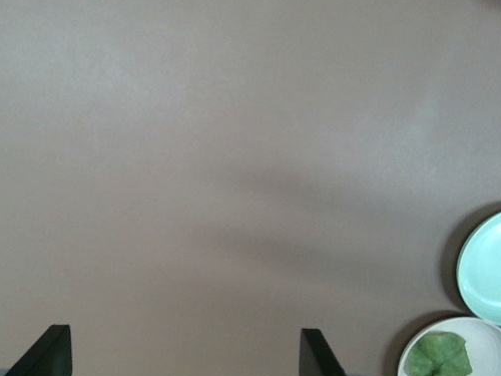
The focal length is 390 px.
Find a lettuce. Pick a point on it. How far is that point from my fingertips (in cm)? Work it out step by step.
Where the fingertips would meet: pixel (186, 347), depth: about 16.4 cm
Lettuce: pixel (441, 361), depth: about 63.7 cm
Ahead = object depth - fingertip depth = 63.7 - 16.4 = 47.3 cm
Right of the fingertips: about 39.2 cm
Down from the fingertips: about 20.4 cm
Distance = sqrt(ahead^2 + right^2 + down^2) = sqrt(47.3^2 + 39.2^2 + 20.4^2) = 64.7 cm
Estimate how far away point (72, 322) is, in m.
0.630
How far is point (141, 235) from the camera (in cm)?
60.4
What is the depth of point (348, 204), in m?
0.601
